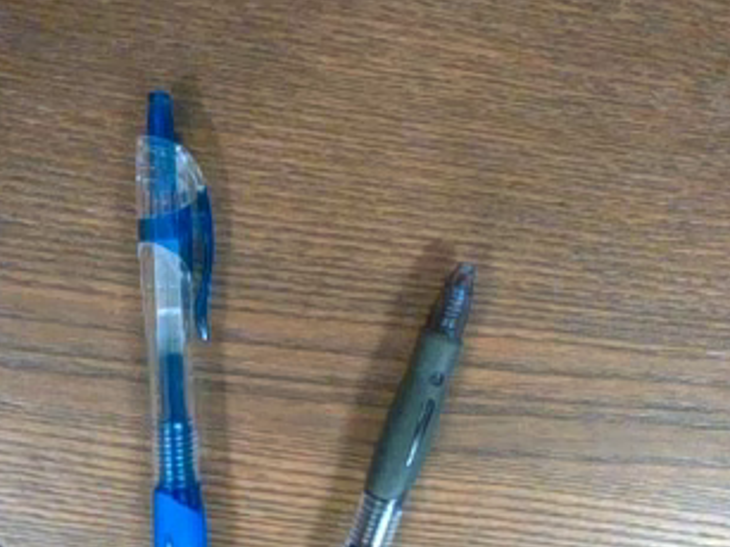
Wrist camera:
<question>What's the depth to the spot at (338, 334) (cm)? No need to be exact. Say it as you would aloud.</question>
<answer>Eighteen centimetres</answer>
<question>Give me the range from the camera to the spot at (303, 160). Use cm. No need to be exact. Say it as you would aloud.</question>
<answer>Eighteen centimetres</answer>
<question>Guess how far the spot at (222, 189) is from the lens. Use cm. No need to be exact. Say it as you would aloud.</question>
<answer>Eighteen centimetres</answer>
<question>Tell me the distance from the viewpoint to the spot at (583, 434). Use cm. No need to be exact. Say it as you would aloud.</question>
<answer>Nineteen centimetres</answer>
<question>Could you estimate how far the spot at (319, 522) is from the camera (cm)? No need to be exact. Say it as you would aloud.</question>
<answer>Eighteen centimetres</answer>
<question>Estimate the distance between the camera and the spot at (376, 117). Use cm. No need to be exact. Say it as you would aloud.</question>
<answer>Eighteen centimetres</answer>
